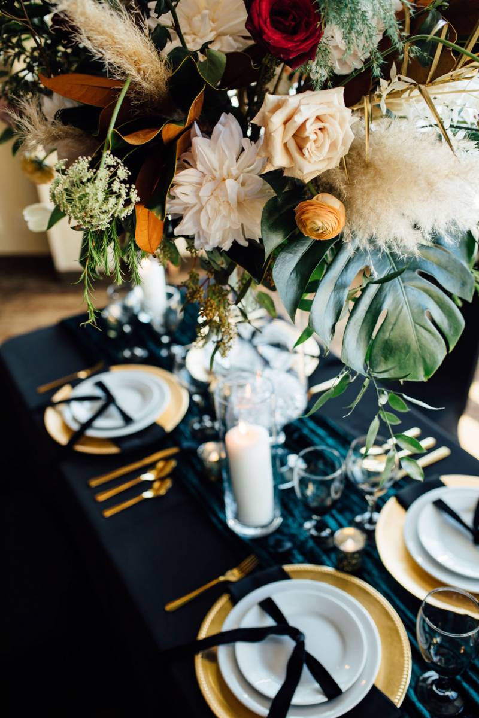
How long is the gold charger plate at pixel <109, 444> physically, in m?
Best guess, 0.278 metres.
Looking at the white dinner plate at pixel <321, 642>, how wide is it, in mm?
184 millimetres wide.
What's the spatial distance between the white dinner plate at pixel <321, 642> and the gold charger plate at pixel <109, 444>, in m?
Roughly 0.590 metres.
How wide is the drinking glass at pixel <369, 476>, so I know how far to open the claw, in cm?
8.1 centimetres or so.
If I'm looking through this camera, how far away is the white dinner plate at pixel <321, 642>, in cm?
It's roughly 130.5 centimetres from the lens.
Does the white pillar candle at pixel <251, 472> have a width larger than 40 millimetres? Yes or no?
yes
